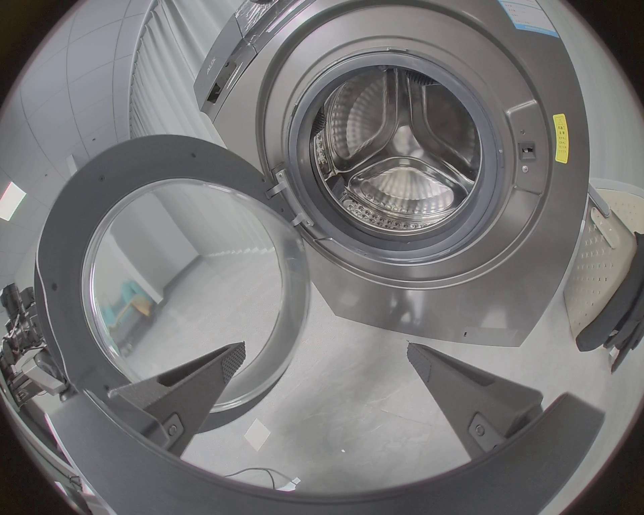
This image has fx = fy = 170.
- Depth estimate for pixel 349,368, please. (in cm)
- Roughly 46.8 cm from the viewpoint.
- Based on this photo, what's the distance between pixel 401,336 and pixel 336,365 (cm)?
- Roughly 22.3 cm.
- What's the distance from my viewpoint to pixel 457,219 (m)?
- Close to 0.235 m.
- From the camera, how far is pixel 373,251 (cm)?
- It's about 32.4 cm away.
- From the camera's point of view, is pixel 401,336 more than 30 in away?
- No
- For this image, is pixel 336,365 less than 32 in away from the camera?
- Yes
